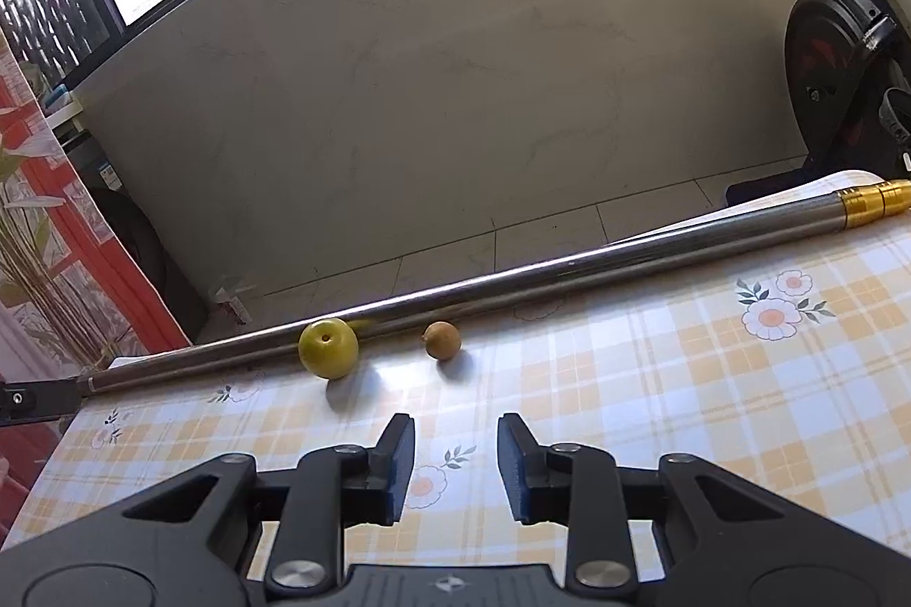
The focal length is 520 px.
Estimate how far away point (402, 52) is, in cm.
119.7
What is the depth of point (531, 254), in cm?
133.6
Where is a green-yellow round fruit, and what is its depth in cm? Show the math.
Location: (329, 348)
Edges: (317, 321), (340, 379)
Span in pixels = sqrt((340 - 317)^2 + (379 - 321)^2) = 62 px
Actual span: about 4.7 cm
Depth = focal length * actual span / span in pixels = 520 * 4.7 / 62 = 39.4 cm
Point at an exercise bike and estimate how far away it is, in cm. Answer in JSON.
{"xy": [848, 48], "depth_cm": 68.1}
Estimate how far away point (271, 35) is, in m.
1.186
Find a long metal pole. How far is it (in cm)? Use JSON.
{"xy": [592, 270], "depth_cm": 36.3}
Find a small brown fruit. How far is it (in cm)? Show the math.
Location: (441, 340)
Edges: (433, 322), (452, 360)
Span in pixels = sqrt((452 - 433)^2 + (360 - 322)^2) = 42 px
Actual span: about 3.0 cm
Depth = focal length * actual span / span in pixels = 520 * 3.0 / 42 = 37.1 cm
